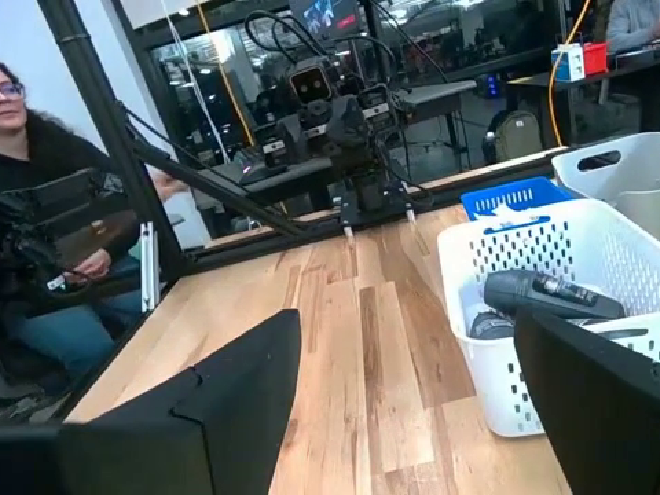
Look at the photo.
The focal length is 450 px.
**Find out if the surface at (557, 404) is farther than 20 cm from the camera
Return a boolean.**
false

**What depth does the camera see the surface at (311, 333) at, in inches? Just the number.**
19.2

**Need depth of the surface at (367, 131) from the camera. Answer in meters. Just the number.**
0.570

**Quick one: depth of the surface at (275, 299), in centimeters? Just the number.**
60.1

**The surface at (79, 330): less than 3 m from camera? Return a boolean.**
true

